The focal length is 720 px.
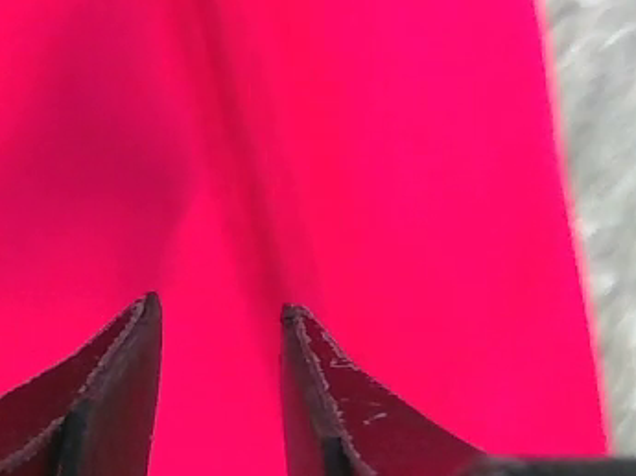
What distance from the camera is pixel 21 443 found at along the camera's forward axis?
73mm

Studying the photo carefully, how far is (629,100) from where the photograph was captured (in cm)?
25.8

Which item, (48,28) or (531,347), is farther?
(531,347)

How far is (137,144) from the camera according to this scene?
198 mm

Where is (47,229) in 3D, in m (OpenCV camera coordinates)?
(-0.077, -0.002, 0.197)

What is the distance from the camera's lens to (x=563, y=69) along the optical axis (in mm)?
246

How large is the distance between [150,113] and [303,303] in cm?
7.6

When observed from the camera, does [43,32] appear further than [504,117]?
No

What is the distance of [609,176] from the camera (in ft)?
0.856

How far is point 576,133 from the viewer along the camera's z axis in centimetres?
25.3

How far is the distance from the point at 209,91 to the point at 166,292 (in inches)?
2.38

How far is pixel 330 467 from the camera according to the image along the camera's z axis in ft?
0.241

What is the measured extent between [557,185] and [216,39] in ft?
0.416

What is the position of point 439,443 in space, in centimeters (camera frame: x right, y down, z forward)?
(1.3, 2.3, 8.1)

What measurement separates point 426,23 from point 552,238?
0.087m

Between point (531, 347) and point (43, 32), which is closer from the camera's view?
point (43, 32)

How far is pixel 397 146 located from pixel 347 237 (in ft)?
0.105

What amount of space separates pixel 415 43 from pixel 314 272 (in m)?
0.076

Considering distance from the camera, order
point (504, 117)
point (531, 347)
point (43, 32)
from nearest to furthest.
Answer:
point (43, 32)
point (504, 117)
point (531, 347)

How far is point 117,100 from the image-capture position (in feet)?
0.635

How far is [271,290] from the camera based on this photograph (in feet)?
0.734

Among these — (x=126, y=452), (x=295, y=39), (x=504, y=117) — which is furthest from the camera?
(x=504, y=117)

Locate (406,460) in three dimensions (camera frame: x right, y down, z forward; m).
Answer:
(0.009, 0.022, 0.074)
